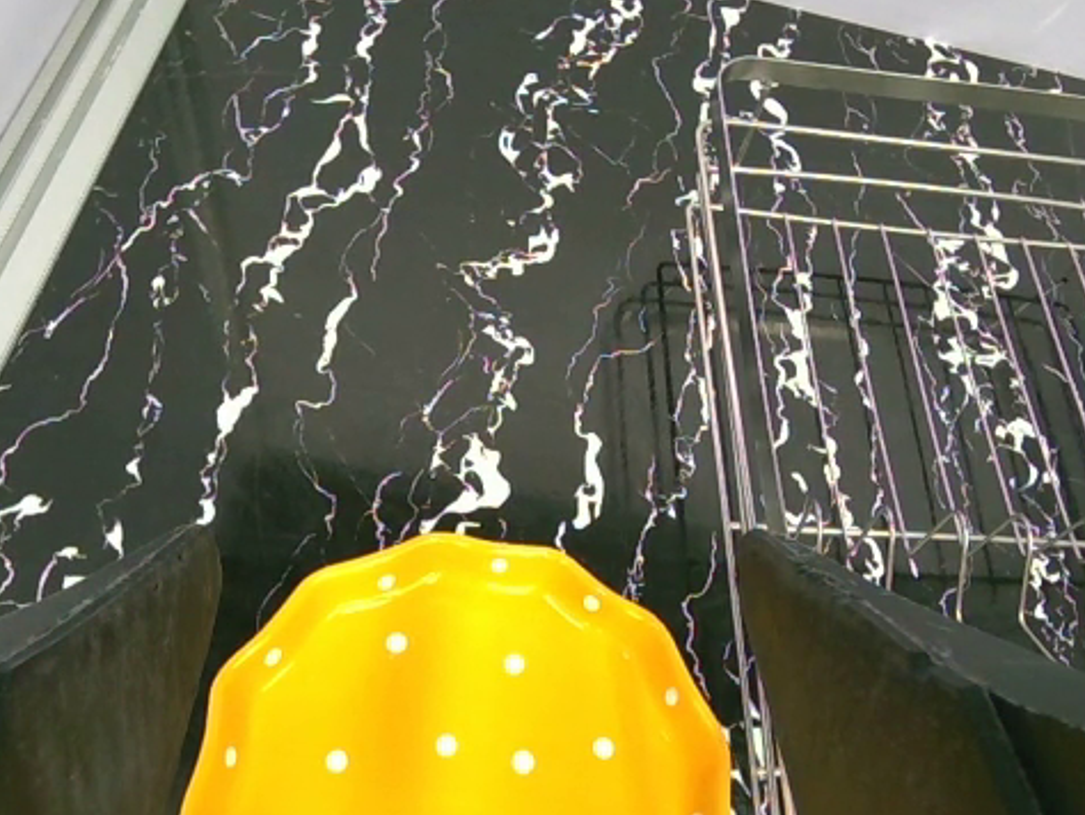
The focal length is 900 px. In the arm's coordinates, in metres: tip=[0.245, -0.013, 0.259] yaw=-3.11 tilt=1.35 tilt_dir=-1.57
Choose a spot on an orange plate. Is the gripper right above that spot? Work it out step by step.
Orange plate: pixel (463, 774)
Where the gripper would land: (412, 749)
Gap right in the image ≈ 0.019 m
Gap up in the image ≈ -0.009 m
Image right, in the arm's axes = (cos(yaw), sin(yaw)) = (cos(-3.11), sin(-3.11)) = (-1.000, -0.032)
Image up, in the arm's axes = (-sin(yaw), cos(yaw)) = (0.032, -1.000)
Move = gap right × image right + gap up × image up = 0.019 × (-1.000, -0.032) + (-0.009) × (0.032, -1.000) = (-0.019, 0.008) m
New position = tip + move = (0.245, -0.013) + (-0.019, 0.008) = (0.226, -0.005) m
Distance to move = √((-0.019)² + 0.008²) = 0.021 m
Lined up (within 0.02 m)? 0.021 ≥ 0.02, so no
